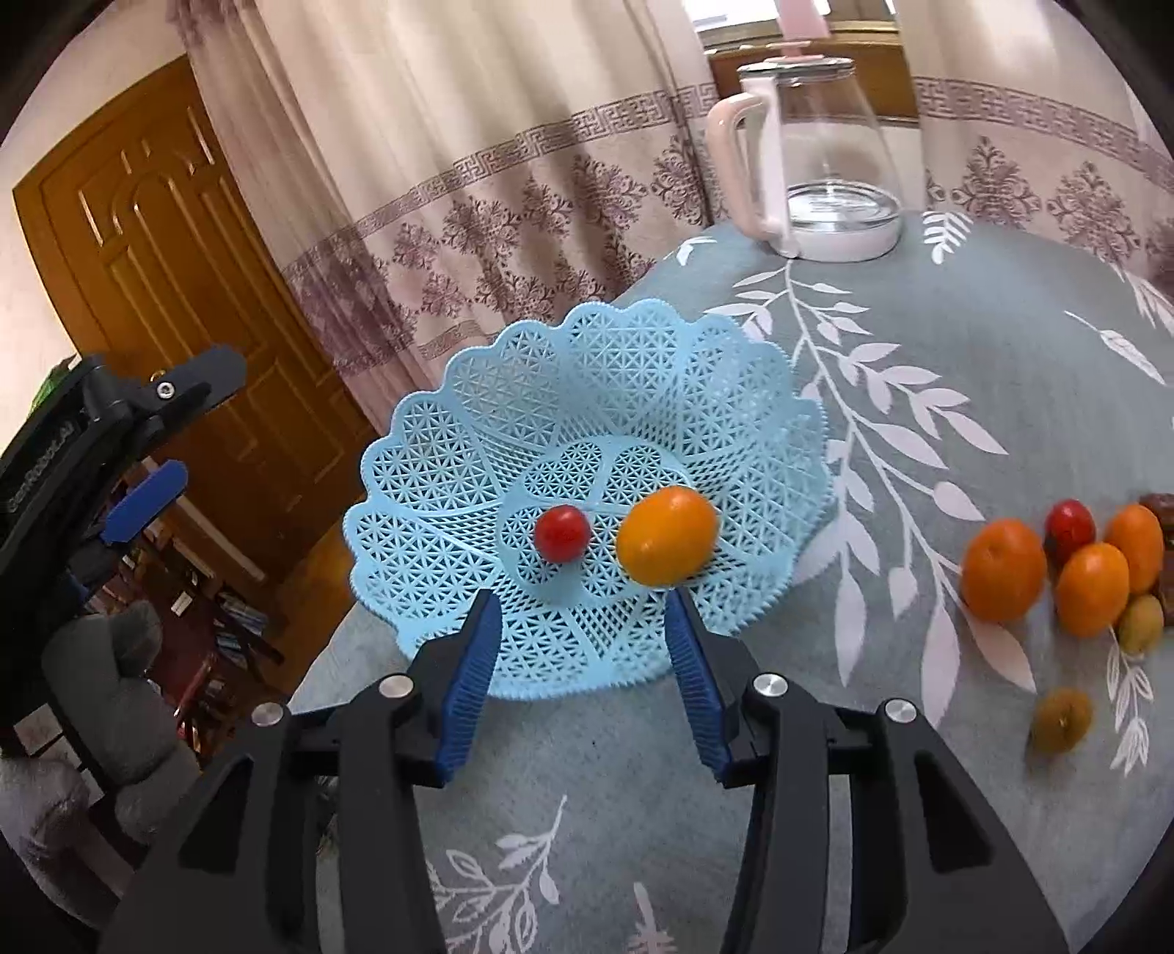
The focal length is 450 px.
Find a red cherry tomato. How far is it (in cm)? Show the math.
Pixel: (562, 533)
Opposite edges: (533, 542), (590, 527)
Span in the image = sqrt((590 - 533)**2 + (542 - 527)**2) = 59 px
Physical span ~ 2.6 cm
Distance from the camera = focal length * physical span / span in the image = 450 * 2.6 / 59 = 19.8 cm
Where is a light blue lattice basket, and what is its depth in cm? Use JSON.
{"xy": [456, 470], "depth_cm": 25.1}
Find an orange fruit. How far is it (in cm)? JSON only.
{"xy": [666, 536], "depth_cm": 17.3}
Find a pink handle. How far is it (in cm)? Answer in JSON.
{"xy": [726, 159], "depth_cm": 27.2}
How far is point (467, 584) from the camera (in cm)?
20.9
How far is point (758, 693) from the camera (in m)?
0.07
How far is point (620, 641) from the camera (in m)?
0.17
